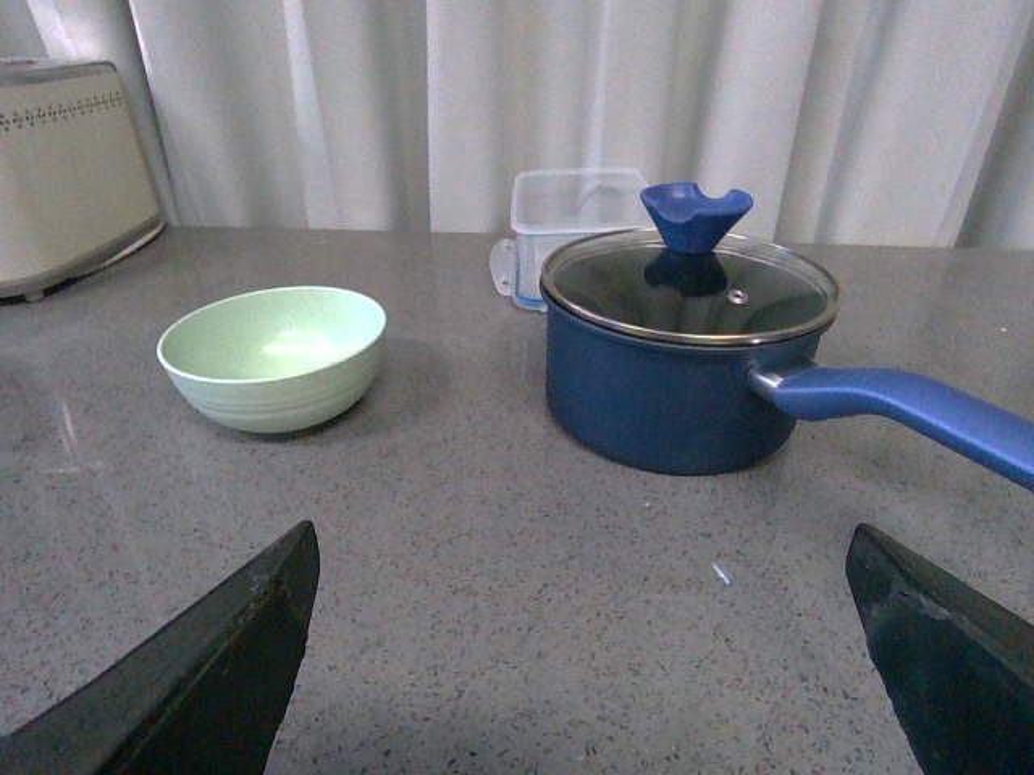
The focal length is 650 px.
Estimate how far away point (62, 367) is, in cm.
47.4
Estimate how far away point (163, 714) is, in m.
0.063
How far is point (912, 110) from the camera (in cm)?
64.5
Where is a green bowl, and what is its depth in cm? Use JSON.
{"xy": [278, 359], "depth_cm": 45.0}
